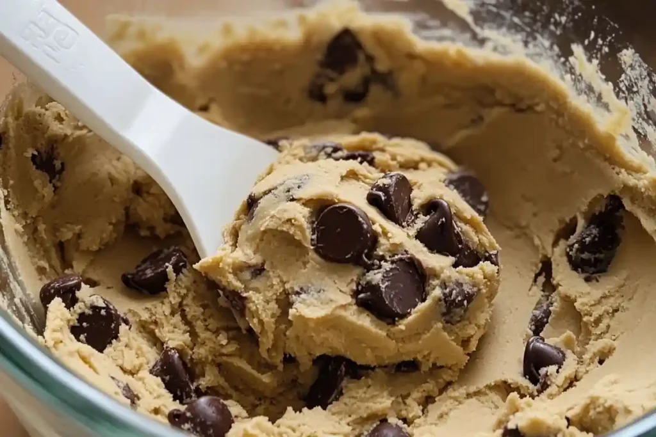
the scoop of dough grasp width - 5.7 centimeters
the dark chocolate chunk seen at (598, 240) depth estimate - 21.9 centimeters
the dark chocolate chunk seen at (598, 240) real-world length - 1.7 centimeters
